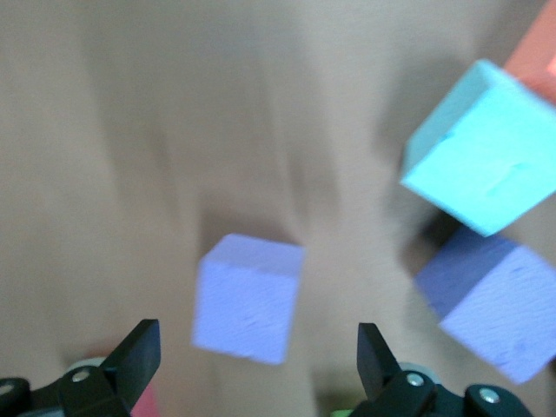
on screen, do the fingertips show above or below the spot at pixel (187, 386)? Above.
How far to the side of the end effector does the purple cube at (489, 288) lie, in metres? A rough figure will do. Right: 0.12 metres.
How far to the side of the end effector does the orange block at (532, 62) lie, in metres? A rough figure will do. Right: 0.15 metres.
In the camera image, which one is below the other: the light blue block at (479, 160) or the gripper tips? The gripper tips.
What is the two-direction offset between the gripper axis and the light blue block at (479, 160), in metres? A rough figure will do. Right: 0.11 metres; up: 0.09 metres.
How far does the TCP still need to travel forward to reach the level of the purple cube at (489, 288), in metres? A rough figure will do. 0.02 metres.
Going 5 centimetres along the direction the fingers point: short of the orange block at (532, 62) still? No.
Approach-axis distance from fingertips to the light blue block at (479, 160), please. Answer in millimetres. 10 millimetres.
